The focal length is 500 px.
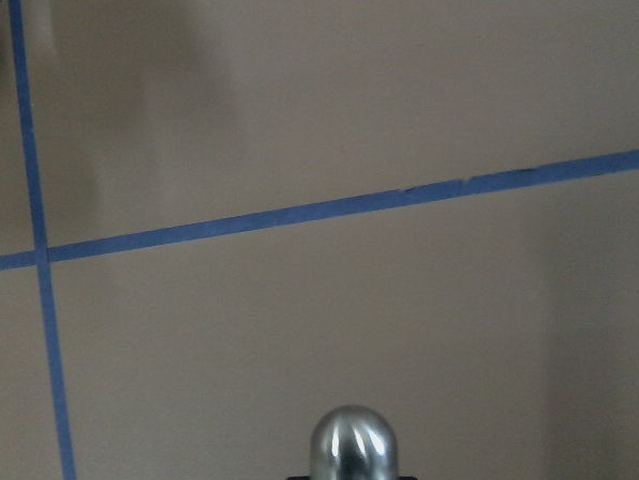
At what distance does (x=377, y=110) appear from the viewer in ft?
0.904

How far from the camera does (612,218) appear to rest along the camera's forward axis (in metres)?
0.247

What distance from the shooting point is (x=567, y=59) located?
254 mm

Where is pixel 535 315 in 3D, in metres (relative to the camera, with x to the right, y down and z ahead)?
(0.110, 0.039, 0.254)

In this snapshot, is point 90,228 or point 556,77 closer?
point 556,77

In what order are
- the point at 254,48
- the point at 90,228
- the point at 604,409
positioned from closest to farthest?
the point at 604,409, the point at 254,48, the point at 90,228

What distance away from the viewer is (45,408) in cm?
31.8

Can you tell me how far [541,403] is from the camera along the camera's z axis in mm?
252

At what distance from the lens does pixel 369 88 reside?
10.90 inches

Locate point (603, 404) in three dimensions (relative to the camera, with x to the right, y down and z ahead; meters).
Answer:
(0.140, 0.081, 0.245)

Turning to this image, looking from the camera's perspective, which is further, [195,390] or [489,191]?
[195,390]

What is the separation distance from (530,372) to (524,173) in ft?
0.334

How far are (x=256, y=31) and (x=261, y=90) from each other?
0.035 metres

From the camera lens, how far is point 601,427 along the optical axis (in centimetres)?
24.5

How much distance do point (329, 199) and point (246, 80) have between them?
0.087 meters

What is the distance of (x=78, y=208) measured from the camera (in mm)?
317

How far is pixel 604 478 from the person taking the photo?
24.4 centimetres

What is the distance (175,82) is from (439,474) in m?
0.270

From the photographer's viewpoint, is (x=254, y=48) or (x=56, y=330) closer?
(x=254, y=48)

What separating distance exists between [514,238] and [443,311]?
52 millimetres

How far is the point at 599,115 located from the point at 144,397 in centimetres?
29.8

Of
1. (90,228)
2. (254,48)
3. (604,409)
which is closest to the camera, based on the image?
(604,409)

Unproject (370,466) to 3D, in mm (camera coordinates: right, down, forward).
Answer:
(14, 62, 136)
